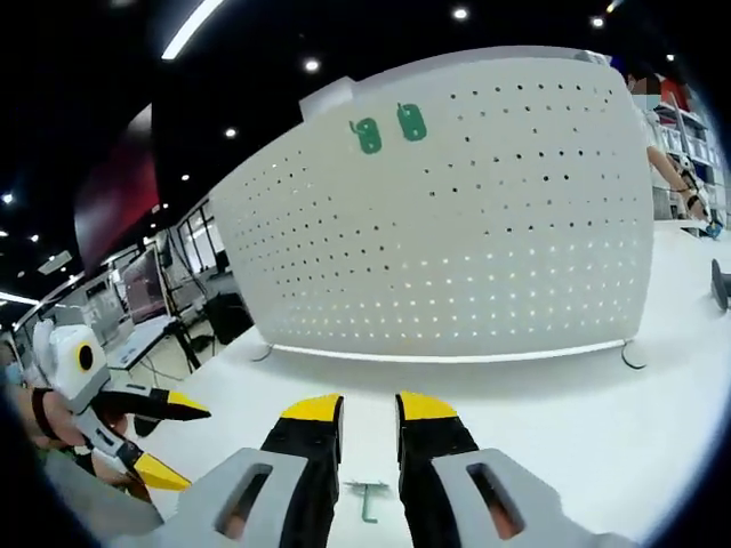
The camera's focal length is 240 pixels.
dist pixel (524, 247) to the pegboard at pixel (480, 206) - 7 centimetres.
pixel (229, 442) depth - 25 centimetres.
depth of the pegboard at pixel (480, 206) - 23 centimetres.
